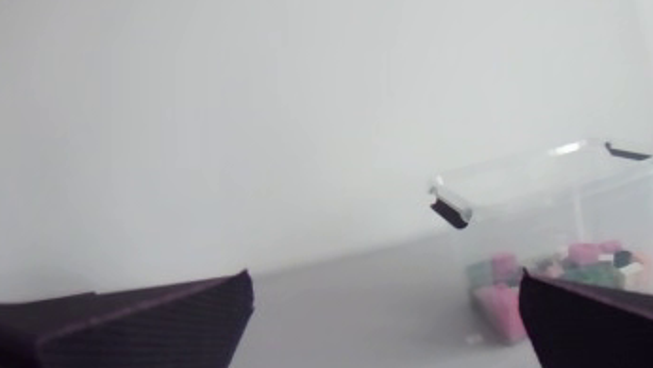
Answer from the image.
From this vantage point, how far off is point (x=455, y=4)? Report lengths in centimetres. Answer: 76.1 cm.
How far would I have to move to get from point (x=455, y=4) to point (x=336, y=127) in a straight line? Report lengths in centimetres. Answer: 33.9 cm.
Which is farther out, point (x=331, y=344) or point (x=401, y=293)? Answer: Point (x=401, y=293).
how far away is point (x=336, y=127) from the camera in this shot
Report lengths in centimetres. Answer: 79.9 cm.
